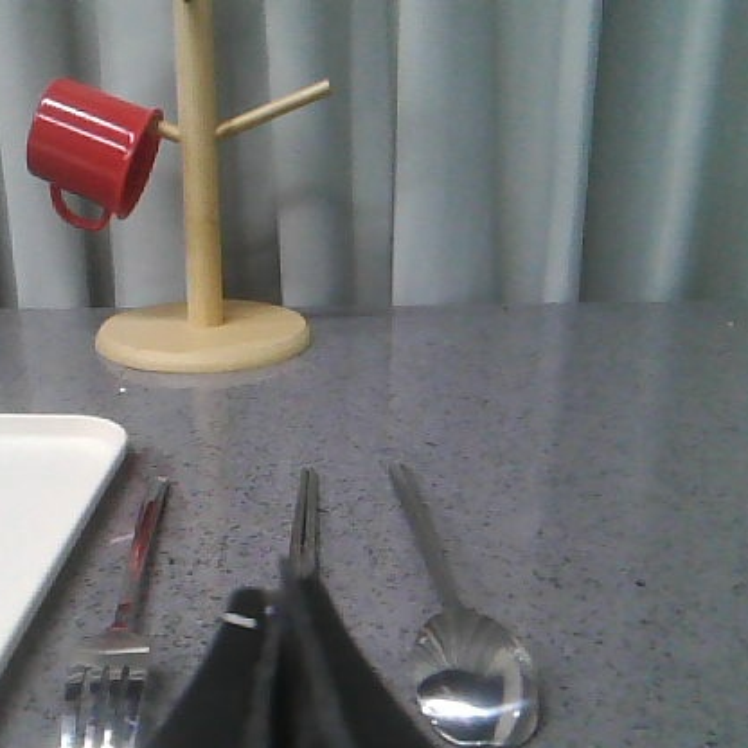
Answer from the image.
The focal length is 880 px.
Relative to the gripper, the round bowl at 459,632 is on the right.
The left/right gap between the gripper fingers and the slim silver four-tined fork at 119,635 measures 5cm left.
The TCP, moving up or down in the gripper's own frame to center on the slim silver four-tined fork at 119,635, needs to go 10cm down.
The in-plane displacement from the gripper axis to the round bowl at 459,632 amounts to 6cm right and 10cm down.
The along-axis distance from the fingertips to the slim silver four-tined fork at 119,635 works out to 15cm.
